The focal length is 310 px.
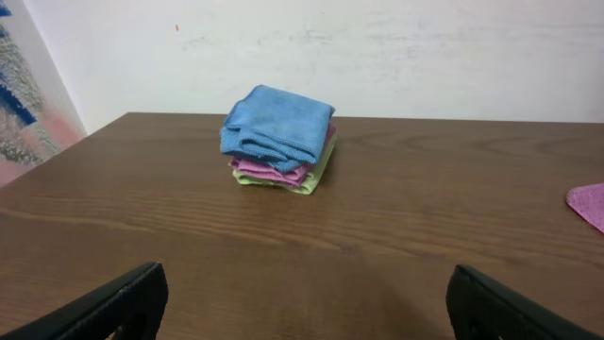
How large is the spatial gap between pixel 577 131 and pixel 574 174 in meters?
0.157

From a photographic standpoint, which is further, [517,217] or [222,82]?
[222,82]

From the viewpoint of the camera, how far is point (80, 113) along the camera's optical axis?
0.806 meters

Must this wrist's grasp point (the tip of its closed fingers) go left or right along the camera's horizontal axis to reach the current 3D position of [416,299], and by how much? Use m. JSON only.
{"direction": "right", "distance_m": 0.100}

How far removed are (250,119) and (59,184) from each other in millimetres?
323

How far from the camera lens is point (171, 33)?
64.8 cm

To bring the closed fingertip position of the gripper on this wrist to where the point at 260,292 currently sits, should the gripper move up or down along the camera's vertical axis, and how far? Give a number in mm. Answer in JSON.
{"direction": "down", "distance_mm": 79}

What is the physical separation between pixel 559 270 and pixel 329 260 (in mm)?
215

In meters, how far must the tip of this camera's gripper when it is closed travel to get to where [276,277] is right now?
0.215

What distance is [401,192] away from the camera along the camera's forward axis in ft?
1.315

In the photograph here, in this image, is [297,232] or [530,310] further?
[297,232]

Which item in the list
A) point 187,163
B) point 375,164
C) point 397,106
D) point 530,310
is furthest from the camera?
point 397,106

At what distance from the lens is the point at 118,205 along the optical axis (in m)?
0.407

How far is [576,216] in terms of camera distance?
1.131 ft

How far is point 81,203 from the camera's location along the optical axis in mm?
416

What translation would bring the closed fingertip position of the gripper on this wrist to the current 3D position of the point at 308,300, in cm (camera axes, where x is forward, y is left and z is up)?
(17.8, -0.4, -8.3)

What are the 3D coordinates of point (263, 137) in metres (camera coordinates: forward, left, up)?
(0.365, 0.048, 0.039)

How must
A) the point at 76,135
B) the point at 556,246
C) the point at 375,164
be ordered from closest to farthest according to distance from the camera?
1. the point at 556,246
2. the point at 375,164
3. the point at 76,135

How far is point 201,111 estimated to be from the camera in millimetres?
731

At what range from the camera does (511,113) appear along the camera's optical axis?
584 mm

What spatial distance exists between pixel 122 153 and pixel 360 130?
427 millimetres

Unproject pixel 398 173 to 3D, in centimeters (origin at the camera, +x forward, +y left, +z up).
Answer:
(43.8, -13.5, -0.4)

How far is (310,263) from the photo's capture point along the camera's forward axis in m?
0.309

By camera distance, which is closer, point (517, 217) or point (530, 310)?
point (530, 310)

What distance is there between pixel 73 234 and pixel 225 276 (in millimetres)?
210

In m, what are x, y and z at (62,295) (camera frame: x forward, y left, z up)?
(0.291, 0.232, -0.120)

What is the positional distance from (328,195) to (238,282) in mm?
164
